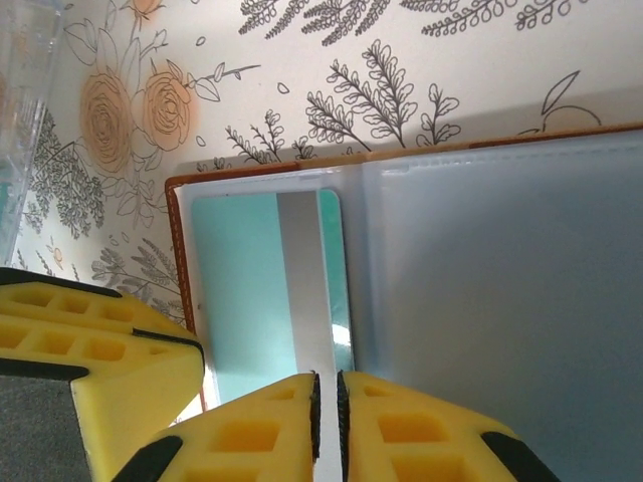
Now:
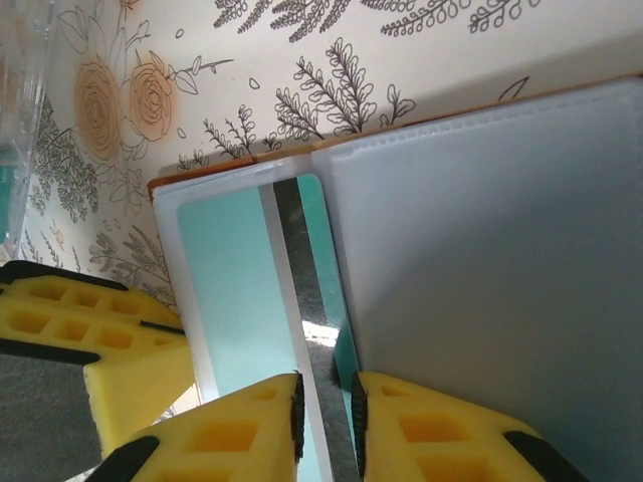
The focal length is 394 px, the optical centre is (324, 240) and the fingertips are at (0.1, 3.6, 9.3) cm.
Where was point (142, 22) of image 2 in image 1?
[158, 31]
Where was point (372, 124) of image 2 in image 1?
[412, 123]
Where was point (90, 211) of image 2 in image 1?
[95, 226]
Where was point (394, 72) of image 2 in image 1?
[436, 72]
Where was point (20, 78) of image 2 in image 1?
[19, 93]
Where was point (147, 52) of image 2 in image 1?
[163, 61]
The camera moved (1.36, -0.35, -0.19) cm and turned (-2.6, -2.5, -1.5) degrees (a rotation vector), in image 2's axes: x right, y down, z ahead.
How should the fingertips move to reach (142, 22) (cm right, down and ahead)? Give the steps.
Match in image 1: (158, 31)
Lens distortion: small
With the camera's turn undone = (158, 31) rotated by (2.6, 2.5, 1.5) degrees = (180, 7)
Shift in x = 180 - 142 = 38 px
Pixels from centre = 180 - 324 = -144 px
Depth = (focal length * move right - pixels from centre * move ahead) / shift = (394 * 1.36 - (-144) * (-0.19)) / 38 = (535.84 - 27.36) / 38 = 508.48 / 38 = 13.4 cm
Right of the camera = (x - centre x) * depth / focal length = (142 - 324) * 13.4 / 394 = -6.2 cm
Down from the camera = (y - centre y) * depth / focal length = (22 - 240) * 13.4 / 394 = -7.4 cm
From the fingertips = (right, down, depth) - fingertips = (-6.2, -7.4, 13.4) - (0.1, 3.6, 9.3) = (-6.3, -11.0, 4.1) cm
If I closed now, would that point be between the fingertips? no
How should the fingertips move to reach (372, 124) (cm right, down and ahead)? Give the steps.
Match in image 1: (412, 123)
Lens distortion: small
With the camera's turn undone = (412, 123) rotated by (2.6, 2.5, 1.5) degrees = (435, 104)
Shift in x = 435 - 372 = 63 px
Pixels from centre = 435 - 324 = 111 px
Depth = (focal length * move right - pixels from centre * move ahead) / shift = (394 * 1.36 - 111 * (-0.19)) / 63 = (535.84 - (-21.09)) / 63 = 556.93 / 63 = 8.8 cm
Right of the camera = (x - centre x) * depth / focal length = (372 - 324) * 8.8 / 394 = 1.1 cm
Down from the camera = (y - centre y) * depth / focal length = (124 - 240) * 8.8 / 394 = -2.6 cm
From the fingertips = (right, down, depth) - fingertips = (1.1, -2.6, 8.8) - (0.1, 3.6, 9.3) = (1.0, -6.2, -0.5) cm
If I closed now, would that point be between the fingertips? no
